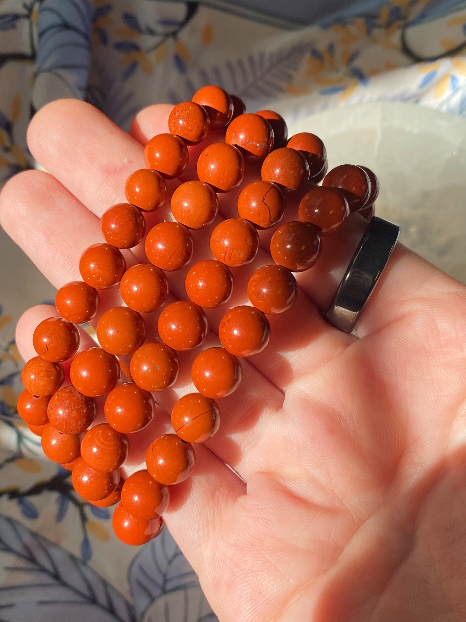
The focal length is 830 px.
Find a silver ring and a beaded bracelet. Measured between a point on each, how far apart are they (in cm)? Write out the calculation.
Silver ring: pixel (363, 274), depth ≈ 13.6 cm
Beaded bracelet: pixel (179, 316), depth ≈ 13.4 cm
Difference in the image plane ≈ 3.1 cm
Depth difference = 13.6 - 13.4 = 0.2 cm
Straight-line distance = √(difference in the image plane² + depth difference²) = √(3.1² + 0.2²) = 3.1 cm
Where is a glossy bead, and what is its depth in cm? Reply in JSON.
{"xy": [128, 408], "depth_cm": 13.3}
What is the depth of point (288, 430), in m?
0.139
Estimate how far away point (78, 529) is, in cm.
16.8
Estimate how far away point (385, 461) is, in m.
0.133
